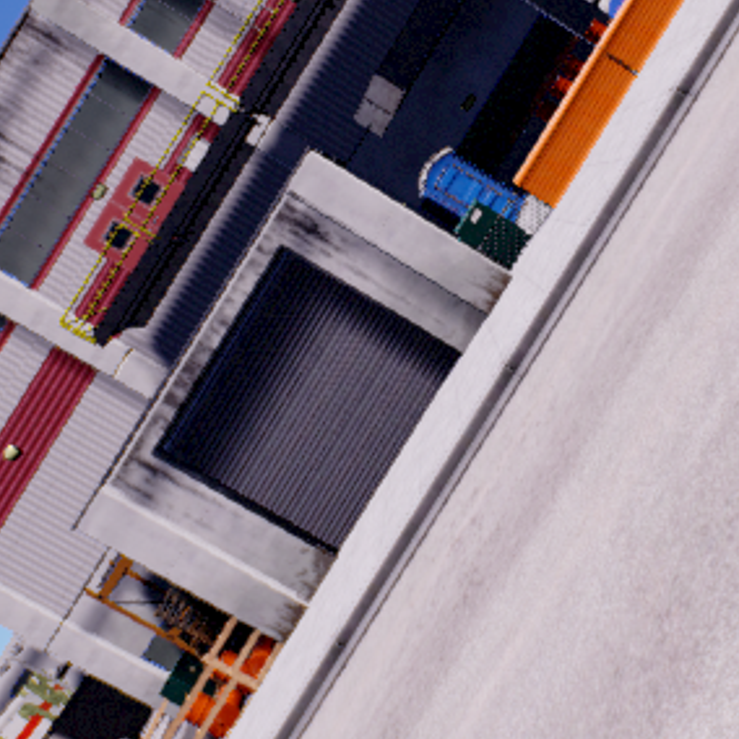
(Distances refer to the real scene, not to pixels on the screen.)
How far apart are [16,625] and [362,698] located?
19569mm

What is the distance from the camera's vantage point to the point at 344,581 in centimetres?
1603

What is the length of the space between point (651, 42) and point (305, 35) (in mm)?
11100

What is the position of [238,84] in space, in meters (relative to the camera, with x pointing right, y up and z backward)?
(-3.86, 8.50, -24.33)

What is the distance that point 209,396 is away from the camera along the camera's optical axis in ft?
60.1

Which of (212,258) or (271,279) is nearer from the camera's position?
(271,279)

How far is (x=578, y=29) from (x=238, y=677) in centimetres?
1894

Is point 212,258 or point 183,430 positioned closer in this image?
point 183,430

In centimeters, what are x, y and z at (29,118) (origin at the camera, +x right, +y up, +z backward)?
(-980, 747, -2497)

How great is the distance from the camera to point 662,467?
6463 mm

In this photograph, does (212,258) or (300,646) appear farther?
(212,258)

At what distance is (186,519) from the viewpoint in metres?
18.6

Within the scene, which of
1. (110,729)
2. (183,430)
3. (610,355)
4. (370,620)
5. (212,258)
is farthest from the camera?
(110,729)

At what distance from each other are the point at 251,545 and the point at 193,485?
1720 mm

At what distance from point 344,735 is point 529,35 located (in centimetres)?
1956

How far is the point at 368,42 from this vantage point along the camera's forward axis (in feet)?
78.1

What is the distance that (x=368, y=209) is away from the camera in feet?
55.0

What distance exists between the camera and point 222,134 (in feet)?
70.8

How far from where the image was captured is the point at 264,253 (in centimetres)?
1730

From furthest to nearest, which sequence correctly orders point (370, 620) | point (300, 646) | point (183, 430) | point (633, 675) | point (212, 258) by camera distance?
1. point (212, 258)
2. point (183, 430)
3. point (300, 646)
4. point (370, 620)
5. point (633, 675)

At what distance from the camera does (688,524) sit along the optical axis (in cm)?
565

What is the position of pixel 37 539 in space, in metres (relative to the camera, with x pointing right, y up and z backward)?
(-9.65, -4.76, -27.58)

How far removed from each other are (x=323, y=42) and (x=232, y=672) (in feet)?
54.4
